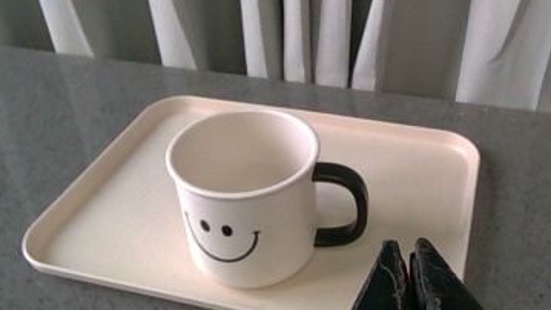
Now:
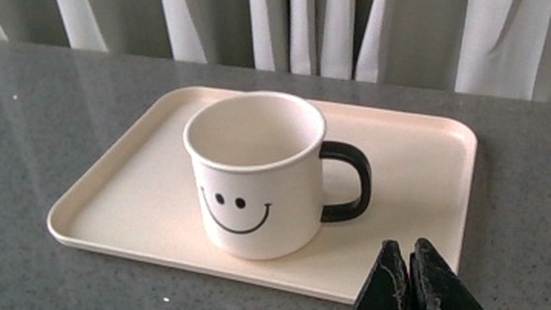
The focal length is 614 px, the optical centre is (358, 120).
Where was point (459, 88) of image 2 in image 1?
[460, 97]
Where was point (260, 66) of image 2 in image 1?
[252, 73]
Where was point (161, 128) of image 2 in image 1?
[146, 141]
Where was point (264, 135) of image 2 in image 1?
[253, 157]
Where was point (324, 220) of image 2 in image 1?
[318, 244]
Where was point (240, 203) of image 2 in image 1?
[226, 231]
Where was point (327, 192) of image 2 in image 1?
[321, 213]
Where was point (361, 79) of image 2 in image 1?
[358, 86]
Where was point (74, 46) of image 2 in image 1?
[58, 51]
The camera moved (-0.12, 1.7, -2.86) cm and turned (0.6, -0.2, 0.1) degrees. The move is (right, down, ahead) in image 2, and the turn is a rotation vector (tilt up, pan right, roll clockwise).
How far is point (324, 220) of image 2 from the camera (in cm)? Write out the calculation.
Same point in image 1: (318, 244)
Lens distortion: small
Without the rotation = (318, 244) rotated by (-0.6, 0.2, -0.1) degrees = (320, 251)
Parallax in y = 251 - 220 = 31 px
Pixels from centre = 251 - 120 = 131 px
Depth = (focal length × move down - pixels from centre × move ahead) / parallax = (614 × 1.7 - 131 × (-2.86)) / 31 = (1043.8 - (-374.66)) / 31 = 1418.46 / 31 = 45.8 cm
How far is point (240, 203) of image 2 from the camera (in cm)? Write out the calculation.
Same point in image 1: (226, 231)
Lens distortion: small
Without the rotation = (226, 231) rotated by (-0.6, 0.2, -0.1) degrees = (228, 238)
Parallax in y = 238 - 203 = 35 px
Pixels from centre = 238 - 120 = 118 px
Depth = (focal length × move down - pixels from centre × move ahead) / parallax = (614 × 1.7 - 118 × (-2.86)) / 35 = (1043.8 - (-337.48)) / 35 = 1381.28 / 35 = 39.5 cm
